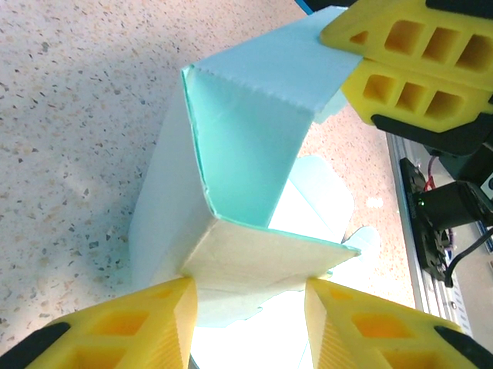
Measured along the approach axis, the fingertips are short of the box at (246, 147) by 9 mm.
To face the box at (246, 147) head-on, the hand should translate 1 mm left and 45 mm up.
